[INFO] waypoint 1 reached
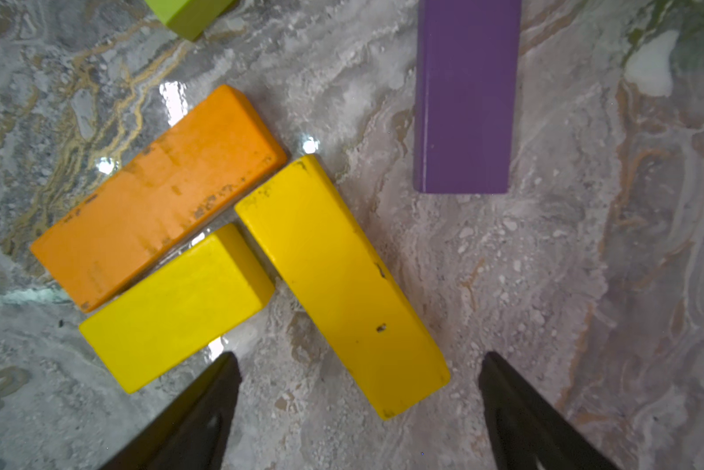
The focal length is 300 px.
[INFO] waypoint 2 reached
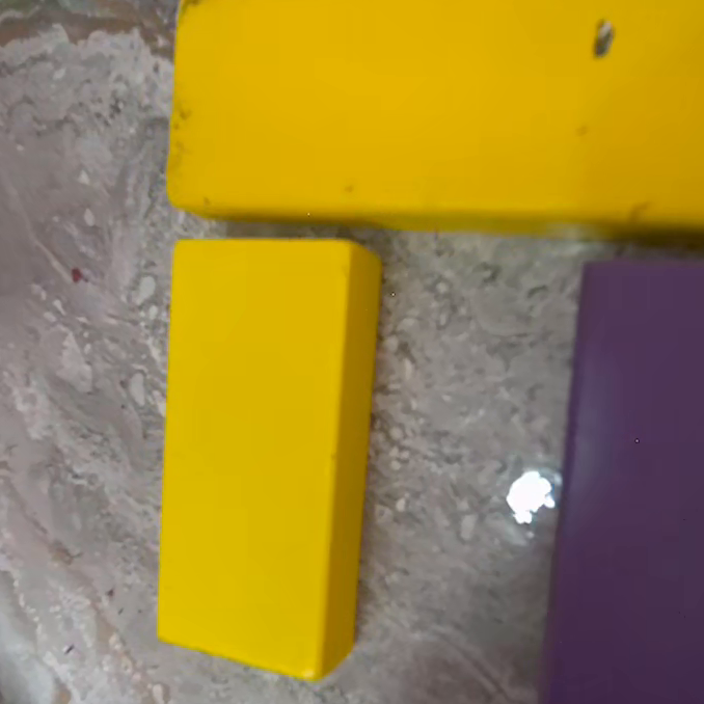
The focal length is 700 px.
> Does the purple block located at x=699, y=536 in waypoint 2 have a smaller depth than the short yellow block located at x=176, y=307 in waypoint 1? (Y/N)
Y
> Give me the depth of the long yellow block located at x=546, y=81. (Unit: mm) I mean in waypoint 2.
roughly 85 mm
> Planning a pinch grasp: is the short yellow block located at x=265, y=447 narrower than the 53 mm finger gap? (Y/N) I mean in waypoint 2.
Y
